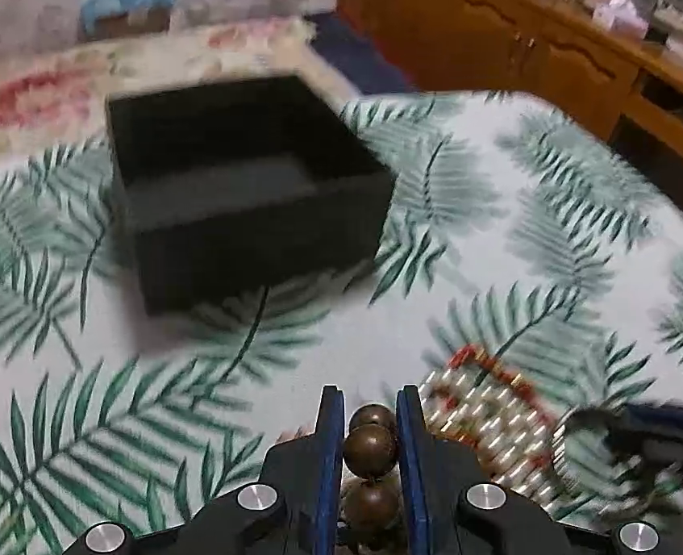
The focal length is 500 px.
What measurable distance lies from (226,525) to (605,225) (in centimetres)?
35.1

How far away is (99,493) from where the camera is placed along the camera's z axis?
0.163m

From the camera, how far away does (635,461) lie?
19.9 cm

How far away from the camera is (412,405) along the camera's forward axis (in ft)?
0.371

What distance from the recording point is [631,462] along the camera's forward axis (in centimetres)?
19.9

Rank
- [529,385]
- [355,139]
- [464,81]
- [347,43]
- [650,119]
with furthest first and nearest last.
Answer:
[464,81] → [347,43] → [650,119] → [355,139] → [529,385]

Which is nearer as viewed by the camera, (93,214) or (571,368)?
(571,368)

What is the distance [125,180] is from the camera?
0.927ft

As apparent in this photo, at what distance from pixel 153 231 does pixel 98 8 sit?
1906 millimetres

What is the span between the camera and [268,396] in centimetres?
20.6

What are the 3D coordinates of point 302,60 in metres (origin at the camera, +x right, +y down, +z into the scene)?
(-0.104, -0.550, 1.177)

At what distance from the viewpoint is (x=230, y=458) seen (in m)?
0.183

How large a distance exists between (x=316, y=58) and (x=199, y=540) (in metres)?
1.283

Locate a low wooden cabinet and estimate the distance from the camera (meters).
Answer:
(534,44), 1.313 meters

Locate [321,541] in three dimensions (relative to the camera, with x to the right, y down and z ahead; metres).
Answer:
(-0.004, 0.043, 0.073)

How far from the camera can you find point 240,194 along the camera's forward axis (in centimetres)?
29.4

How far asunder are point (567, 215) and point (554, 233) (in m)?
0.030

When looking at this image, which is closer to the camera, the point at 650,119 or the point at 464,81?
the point at 650,119
